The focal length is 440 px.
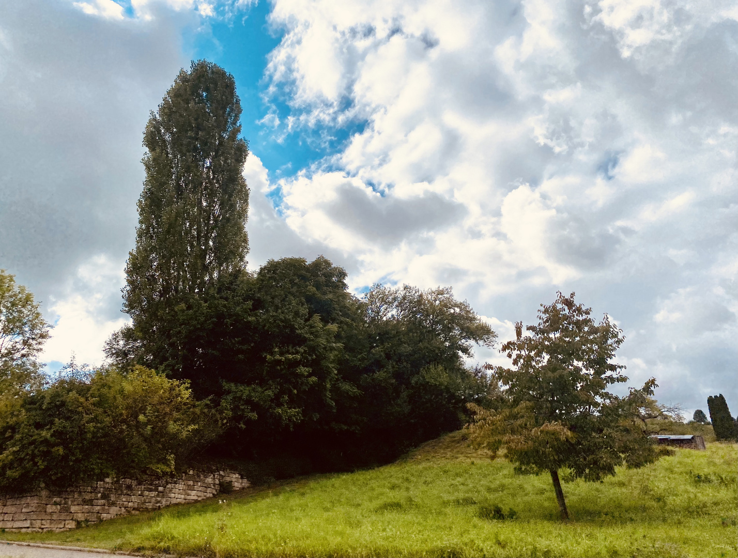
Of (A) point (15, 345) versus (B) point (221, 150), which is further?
(B) point (221, 150)

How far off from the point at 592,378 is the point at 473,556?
7848mm

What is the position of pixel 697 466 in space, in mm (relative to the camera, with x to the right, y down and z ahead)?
(14339, 8166, 19234)

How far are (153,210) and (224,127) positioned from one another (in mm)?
7956

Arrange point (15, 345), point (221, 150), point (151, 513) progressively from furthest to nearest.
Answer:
point (221, 150)
point (15, 345)
point (151, 513)

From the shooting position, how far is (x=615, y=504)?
51.8 ft

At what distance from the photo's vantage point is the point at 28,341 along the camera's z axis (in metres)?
25.0

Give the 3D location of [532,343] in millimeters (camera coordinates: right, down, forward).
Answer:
(5722, 2276, 15484)

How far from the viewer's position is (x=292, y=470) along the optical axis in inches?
1189

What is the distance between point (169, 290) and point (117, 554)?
17.0 meters

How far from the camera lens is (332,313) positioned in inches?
1227

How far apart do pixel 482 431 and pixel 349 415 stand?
19.3 metres

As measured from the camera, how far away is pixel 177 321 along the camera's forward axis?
2452 cm

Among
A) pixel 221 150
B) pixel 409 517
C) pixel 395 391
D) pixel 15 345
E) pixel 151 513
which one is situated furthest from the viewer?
pixel 395 391

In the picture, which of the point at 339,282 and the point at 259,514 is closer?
the point at 259,514

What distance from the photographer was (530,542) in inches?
392

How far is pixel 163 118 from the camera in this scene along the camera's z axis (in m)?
29.0

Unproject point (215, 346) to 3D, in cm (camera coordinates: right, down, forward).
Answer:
(-900, 396, 2591)

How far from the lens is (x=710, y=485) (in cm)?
1675

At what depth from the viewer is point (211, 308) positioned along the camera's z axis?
81.8 feet

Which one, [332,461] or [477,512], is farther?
[332,461]

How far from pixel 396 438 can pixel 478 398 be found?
7.61 m

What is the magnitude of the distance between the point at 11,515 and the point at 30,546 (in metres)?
3.94
